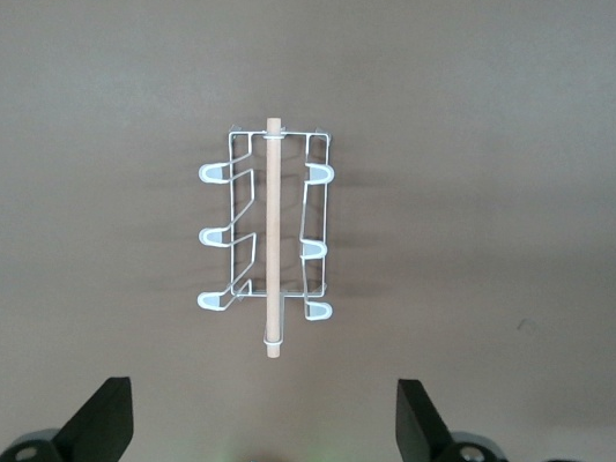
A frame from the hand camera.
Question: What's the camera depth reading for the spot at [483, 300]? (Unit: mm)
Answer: 659 mm

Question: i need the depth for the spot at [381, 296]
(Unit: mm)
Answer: 654 mm

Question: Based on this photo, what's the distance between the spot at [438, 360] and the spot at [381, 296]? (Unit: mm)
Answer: 137 mm

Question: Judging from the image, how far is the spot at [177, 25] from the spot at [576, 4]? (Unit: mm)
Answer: 507 mm

